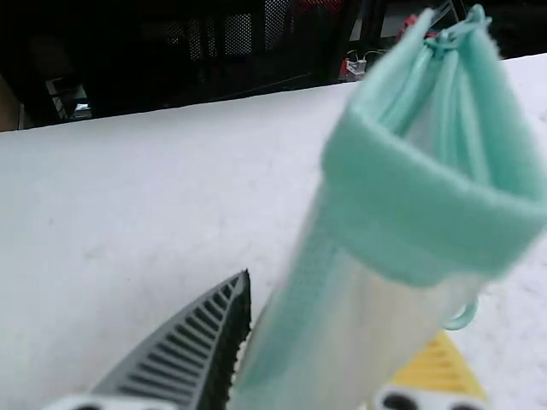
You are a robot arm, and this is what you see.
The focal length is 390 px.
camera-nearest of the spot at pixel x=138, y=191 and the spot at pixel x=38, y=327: The spot at pixel x=38, y=327
